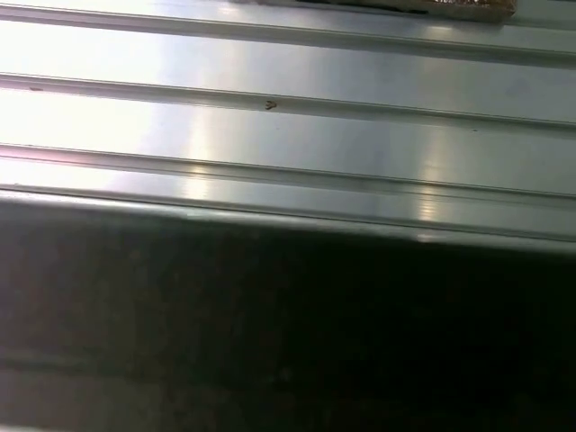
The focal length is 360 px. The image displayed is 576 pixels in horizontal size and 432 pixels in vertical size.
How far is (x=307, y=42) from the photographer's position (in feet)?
0.656

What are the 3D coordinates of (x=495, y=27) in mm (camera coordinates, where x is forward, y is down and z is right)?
(199, -109, 118)

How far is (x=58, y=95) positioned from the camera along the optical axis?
19.8cm

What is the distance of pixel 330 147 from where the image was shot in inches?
7.77

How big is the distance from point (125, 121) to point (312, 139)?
10.5 centimetres

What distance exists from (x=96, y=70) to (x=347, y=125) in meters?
0.144

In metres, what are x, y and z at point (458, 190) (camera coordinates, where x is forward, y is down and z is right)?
(0.194, -0.016, 0.094)

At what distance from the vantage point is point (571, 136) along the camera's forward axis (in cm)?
19.6

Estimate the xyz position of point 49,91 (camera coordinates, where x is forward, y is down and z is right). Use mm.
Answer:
(199, -72, -133)

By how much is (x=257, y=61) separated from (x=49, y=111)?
0.120m

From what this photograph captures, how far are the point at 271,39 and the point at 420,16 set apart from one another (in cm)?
8.5

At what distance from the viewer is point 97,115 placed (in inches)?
7.81

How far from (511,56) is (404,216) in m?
0.111

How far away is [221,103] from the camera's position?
7.87 inches

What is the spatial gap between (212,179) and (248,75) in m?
0.062

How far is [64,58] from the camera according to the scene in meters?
0.199

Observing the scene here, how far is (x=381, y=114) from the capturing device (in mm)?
198

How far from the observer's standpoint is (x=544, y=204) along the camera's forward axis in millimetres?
192
